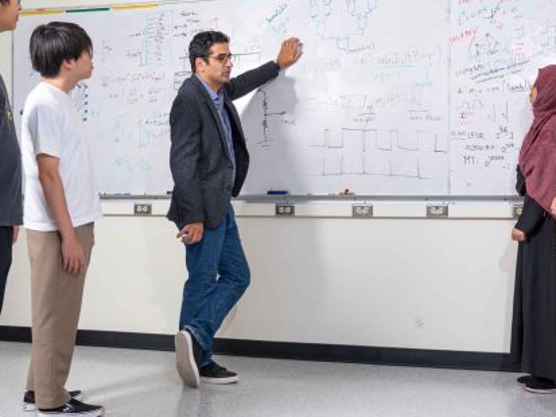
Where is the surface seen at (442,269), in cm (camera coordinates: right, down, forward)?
(79, 29, 335)

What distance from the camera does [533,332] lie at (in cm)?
282

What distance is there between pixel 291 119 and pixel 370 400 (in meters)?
1.42

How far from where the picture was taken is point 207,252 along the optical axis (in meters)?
3.00

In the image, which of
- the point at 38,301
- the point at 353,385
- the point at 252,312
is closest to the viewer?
the point at 38,301

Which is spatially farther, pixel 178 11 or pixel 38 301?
pixel 178 11

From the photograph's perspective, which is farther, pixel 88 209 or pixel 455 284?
pixel 455 284

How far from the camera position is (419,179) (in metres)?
3.34

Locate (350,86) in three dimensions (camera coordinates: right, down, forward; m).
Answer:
(0.36, -0.60, 3.41)

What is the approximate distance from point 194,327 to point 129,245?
100 cm

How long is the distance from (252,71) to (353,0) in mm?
604

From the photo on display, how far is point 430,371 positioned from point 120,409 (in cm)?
142

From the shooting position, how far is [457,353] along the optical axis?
3.34 metres

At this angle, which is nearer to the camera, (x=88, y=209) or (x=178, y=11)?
(x=88, y=209)

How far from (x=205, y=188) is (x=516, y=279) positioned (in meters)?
1.37

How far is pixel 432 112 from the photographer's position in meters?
3.31

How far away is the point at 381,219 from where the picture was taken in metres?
3.41

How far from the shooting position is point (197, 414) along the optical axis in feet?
8.83

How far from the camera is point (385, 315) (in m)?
3.43

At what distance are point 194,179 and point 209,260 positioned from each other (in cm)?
35

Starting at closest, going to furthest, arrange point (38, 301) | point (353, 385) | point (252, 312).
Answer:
1. point (38, 301)
2. point (353, 385)
3. point (252, 312)

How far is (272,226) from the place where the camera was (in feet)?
11.7

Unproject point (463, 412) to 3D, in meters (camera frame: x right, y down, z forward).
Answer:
(0.71, 0.78, 2.68)
